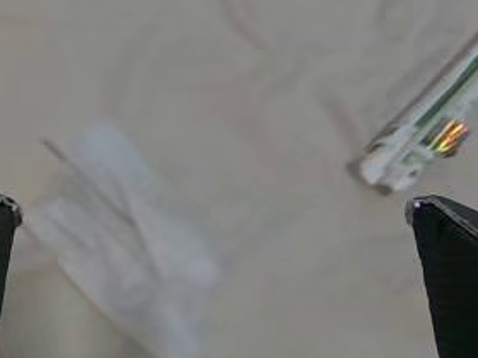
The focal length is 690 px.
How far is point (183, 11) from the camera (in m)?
0.418
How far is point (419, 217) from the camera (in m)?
0.110
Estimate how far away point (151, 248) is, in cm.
34.2
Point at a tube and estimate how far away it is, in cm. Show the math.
Position in the image: (446, 101)
Endpoints: (429, 82), (469, 121)
Size in pixels = √((469 − 429)² + (121 − 82)²) = 56 px
Physical size ≈ 3.1 cm
Distance from the camera = focal length × physical size / size in pixels = 690 × 3.1 / 56 = 38.2 cm
